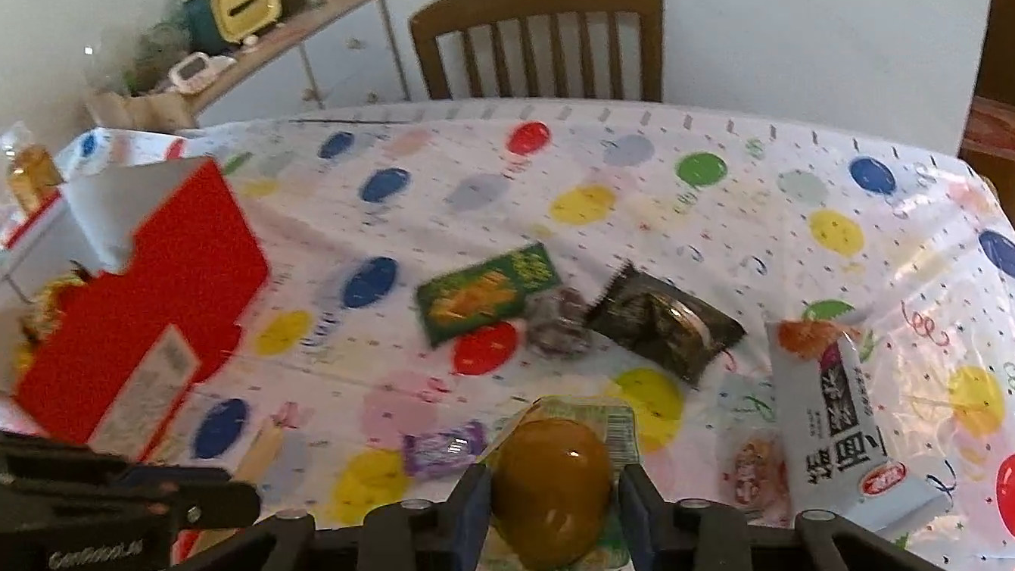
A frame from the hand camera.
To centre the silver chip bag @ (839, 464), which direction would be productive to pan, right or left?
right
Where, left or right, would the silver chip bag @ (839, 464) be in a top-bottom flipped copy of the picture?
right
